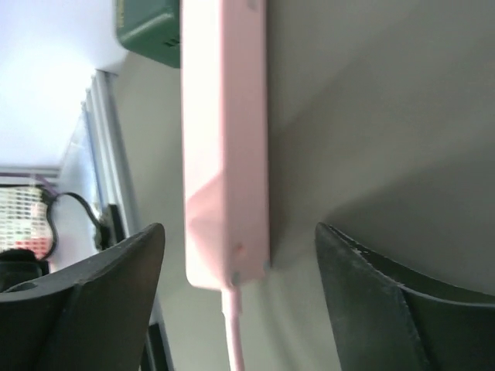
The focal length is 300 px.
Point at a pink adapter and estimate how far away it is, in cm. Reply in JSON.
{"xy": [222, 31], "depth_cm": 14.4}
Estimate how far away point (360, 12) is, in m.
0.134
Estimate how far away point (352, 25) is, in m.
0.137
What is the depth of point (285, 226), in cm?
16.9
